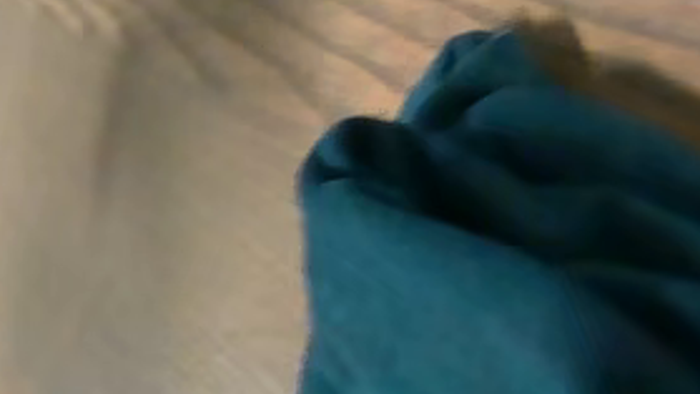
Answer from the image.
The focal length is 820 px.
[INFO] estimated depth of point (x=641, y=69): 17 cm
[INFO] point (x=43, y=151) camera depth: 43 cm
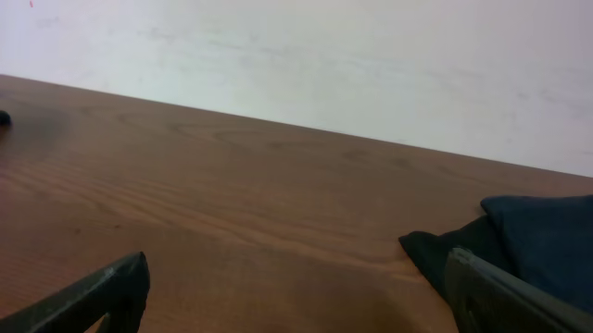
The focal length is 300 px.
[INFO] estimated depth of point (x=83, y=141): 48 cm
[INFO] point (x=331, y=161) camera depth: 51 cm
